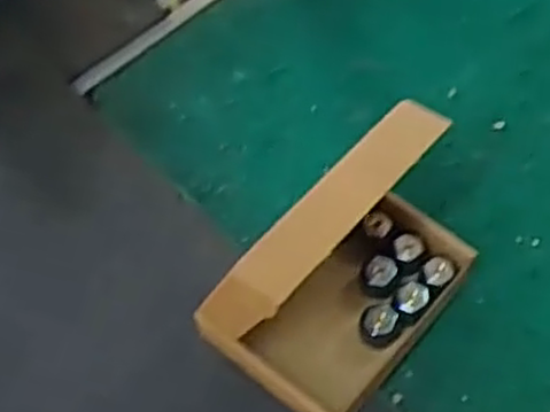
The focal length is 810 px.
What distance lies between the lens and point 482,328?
610mm

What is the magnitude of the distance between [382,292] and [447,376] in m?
0.08

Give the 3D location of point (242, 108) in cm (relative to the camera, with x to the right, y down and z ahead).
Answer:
(-2.4, -8.5, 72.6)

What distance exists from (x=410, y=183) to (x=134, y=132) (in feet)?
0.79

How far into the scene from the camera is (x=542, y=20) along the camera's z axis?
0.72 m

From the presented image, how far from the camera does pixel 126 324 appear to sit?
693 mm

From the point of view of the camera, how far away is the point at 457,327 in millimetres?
613

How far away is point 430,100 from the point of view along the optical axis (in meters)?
0.71

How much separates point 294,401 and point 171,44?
1.187ft

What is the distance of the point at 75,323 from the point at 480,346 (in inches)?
13.14

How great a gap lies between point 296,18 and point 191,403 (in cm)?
34.9

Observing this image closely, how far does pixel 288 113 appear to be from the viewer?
2.355ft

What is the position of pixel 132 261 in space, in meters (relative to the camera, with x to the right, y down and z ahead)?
(-0.113, 0.046, 0.699)

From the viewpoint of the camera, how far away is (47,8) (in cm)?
79.4

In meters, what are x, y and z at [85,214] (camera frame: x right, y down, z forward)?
(-0.155, 0.008, 0.721)

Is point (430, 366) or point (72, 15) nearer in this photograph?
point (430, 366)

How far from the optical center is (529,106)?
69.4 centimetres

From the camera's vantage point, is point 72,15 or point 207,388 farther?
point 72,15

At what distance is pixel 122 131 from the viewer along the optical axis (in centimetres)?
73.0

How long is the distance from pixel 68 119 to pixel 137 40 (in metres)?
0.10
